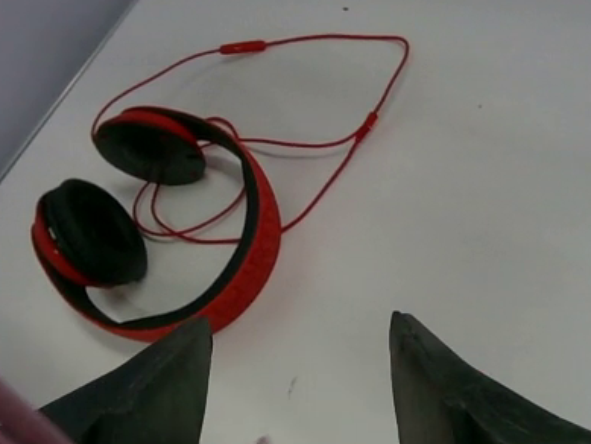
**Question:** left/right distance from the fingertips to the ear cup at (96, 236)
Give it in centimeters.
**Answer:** Left by 15 centimeters.

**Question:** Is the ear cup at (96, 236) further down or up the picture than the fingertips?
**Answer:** Up.

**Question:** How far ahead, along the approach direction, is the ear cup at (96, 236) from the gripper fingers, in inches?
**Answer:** 8 inches.

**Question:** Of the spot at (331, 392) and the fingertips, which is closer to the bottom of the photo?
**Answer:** The spot at (331, 392).

